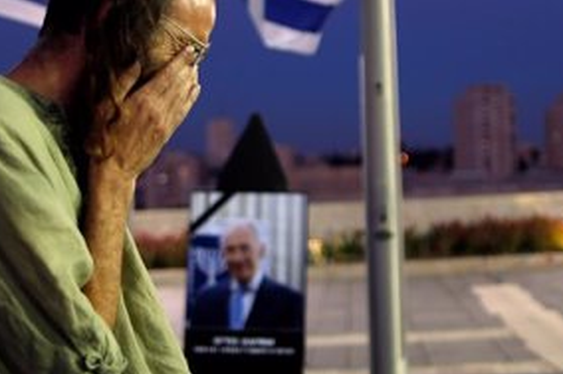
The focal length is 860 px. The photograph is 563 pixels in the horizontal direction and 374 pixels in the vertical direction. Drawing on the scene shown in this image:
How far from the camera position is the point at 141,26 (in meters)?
1.26

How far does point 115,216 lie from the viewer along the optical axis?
4.02 feet

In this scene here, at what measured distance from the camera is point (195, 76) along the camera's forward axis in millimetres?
1292

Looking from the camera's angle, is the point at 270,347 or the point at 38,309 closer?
the point at 38,309

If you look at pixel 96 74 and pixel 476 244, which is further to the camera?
pixel 476 244

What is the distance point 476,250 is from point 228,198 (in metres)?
12.3

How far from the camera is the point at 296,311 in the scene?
418 centimetres

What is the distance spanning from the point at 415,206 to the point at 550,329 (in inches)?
367

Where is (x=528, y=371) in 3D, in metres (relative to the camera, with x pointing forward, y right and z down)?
(6.87, 1.98, 1.47)

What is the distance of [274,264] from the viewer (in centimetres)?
421

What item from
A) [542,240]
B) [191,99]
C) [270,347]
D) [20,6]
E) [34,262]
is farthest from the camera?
[542,240]

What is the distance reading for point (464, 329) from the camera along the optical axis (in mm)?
9158

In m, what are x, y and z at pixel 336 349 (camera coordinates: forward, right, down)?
(8.51, 0.54, 1.59)

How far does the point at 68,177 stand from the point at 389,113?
3424 millimetres

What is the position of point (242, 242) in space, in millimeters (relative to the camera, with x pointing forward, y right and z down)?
(4194, -184, 266)

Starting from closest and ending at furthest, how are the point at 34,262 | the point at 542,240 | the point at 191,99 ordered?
the point at 34,262 → the point at 191,99 → the point at 542,240

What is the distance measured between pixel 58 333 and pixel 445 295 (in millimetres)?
11321

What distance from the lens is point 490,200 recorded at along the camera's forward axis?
17.9 m

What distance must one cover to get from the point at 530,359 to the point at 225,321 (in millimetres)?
4004

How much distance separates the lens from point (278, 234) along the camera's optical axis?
13.8 ft

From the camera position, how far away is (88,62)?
1.29 meters

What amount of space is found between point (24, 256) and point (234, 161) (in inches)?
126
